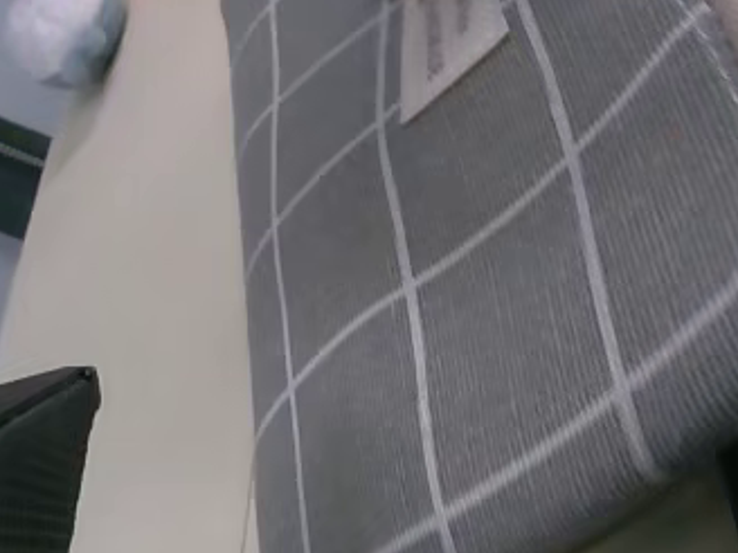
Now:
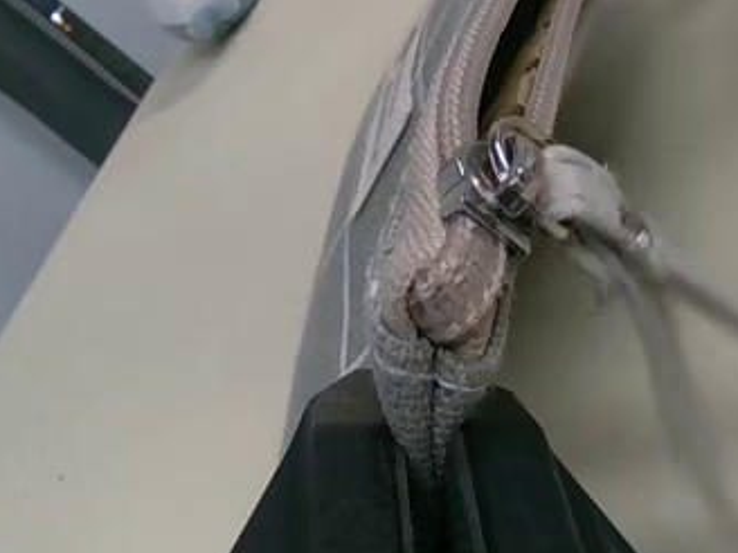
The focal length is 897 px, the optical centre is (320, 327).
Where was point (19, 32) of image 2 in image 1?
out of view
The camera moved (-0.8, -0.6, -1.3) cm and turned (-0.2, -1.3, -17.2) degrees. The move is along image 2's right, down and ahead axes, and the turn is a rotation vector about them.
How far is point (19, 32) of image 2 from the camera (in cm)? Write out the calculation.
In image 1: out of view, so can't triangulate
Depth ≈ 85.6 cm
